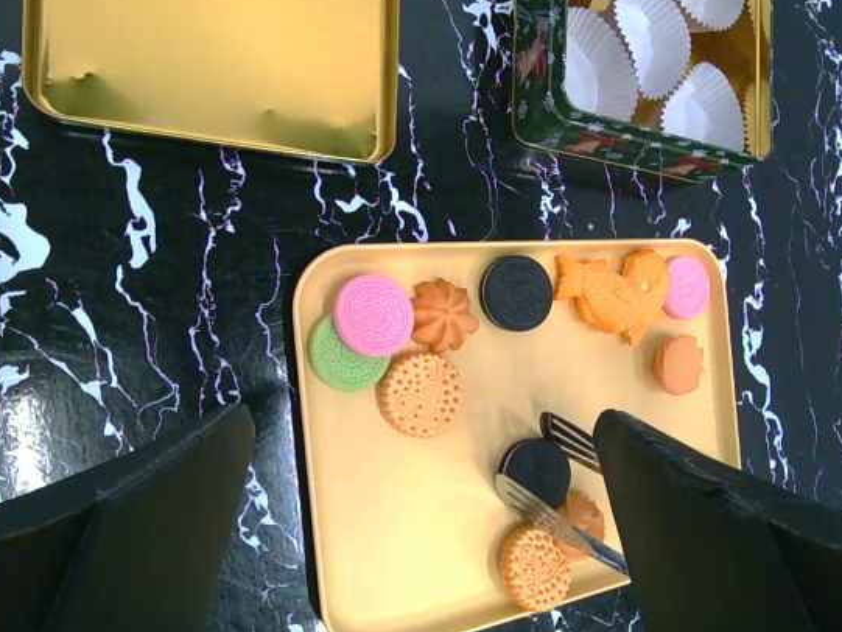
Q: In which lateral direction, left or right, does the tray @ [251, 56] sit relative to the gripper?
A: Left for the tray @ [251, 56].
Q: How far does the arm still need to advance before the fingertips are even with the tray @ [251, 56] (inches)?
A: 9.2 inches ahead.
